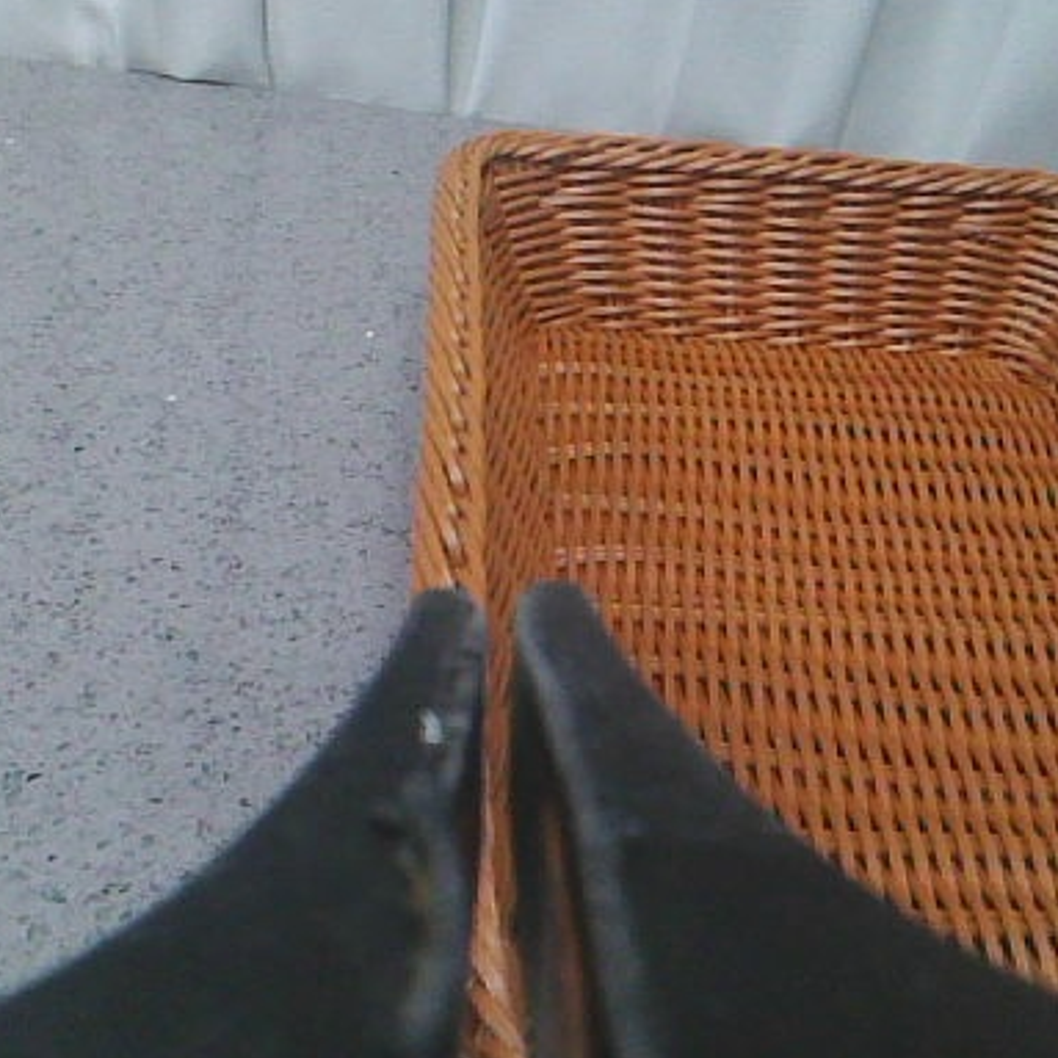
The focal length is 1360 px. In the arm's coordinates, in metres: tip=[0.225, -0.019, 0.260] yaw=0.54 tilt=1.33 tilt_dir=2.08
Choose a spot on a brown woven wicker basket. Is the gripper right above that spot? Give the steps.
Brown woven wicker basket: at (946, 479)
Going straight down, the gripper lands: below the picture
Offset right in the picture: about 0.158 m
Offset up in the picture: about 0.236 m
Picture right, in the arm's axes = (cos(yaw), sin(yaw)) = (cos(0.54), sin(0.54)) = (0.858, 0.514)
Picture up, in the arm's axes = (-sin(yaw), cos(yaw)) = (-0.514, 0.858)
Move = offset right * picture right + offset up * picture up = 0.158 * (0.858, 0.514) + 0.236 * (-0.514, 0.858) = (0.014, 0.284) m
Target = tip + move = (0.225, -0.019) + (0.014, 0.284) = (0.239, 0.265) m
Length of the move = sqrt(0.014^2 + 0.284^2) = 0.284 m
Lined up (within 0.02 m)? 0.284 >= 0.02, so no
